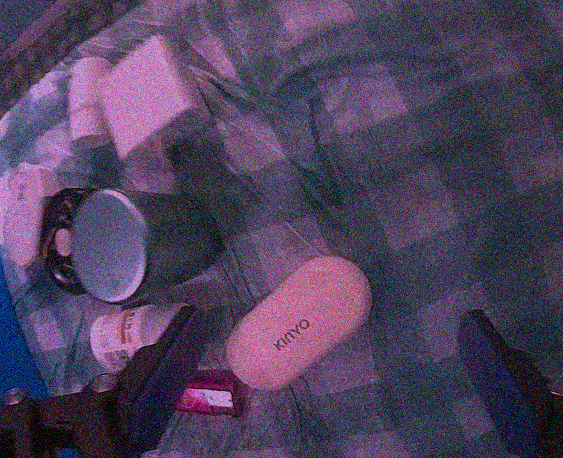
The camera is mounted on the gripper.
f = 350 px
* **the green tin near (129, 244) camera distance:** 4.6 inches
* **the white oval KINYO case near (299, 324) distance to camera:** 5.6 inches
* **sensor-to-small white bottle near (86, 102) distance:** 6.6 inches
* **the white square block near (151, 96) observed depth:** 6.0 inches
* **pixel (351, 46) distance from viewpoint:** 6.1 inches
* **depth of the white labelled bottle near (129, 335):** 6.1 inches
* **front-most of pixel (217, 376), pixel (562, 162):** Pixel (562, 162)
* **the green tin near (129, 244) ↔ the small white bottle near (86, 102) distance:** 4.2 inches
